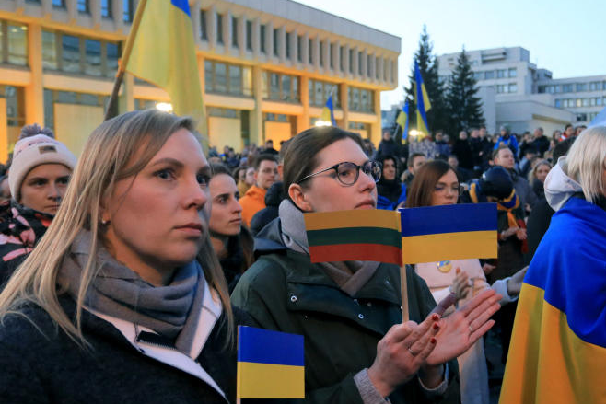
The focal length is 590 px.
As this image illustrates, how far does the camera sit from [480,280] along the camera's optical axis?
12.4 ft

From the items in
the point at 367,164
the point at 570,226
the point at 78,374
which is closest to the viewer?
the point at 78,374

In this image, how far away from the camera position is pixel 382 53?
55.5 meters

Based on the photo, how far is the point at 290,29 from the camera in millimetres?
45594

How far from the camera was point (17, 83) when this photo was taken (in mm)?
30735

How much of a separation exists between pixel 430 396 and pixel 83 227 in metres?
1.31

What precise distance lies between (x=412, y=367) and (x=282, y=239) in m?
0.74

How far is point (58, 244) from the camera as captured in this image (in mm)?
1543

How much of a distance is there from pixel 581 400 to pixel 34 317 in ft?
8.27

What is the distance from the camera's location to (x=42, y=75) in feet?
103

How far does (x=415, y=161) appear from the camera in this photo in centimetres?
871

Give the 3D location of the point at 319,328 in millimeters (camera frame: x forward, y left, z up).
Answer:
(2091, -59, -445)

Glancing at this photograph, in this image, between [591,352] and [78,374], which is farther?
[591,352]

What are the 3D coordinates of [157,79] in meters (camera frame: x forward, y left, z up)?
(4.84, 1.19, 1.00)

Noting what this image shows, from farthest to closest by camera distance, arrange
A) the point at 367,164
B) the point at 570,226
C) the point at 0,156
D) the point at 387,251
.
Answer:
the point at 0,156 → the point at 570,226 → the point at 367,164 → the point at 387,251

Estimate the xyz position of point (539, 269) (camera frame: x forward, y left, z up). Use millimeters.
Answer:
(3102, -1266, -360)

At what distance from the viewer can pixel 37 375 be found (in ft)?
4.43

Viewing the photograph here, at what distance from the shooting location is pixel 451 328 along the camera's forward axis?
1.92 m

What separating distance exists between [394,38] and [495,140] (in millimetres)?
37184

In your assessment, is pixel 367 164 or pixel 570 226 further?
pixel 570 226

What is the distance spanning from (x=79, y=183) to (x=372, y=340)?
3.70 feet

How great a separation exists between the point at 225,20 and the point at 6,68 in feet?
49.2

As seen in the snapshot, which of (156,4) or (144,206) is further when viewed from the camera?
(156,4)
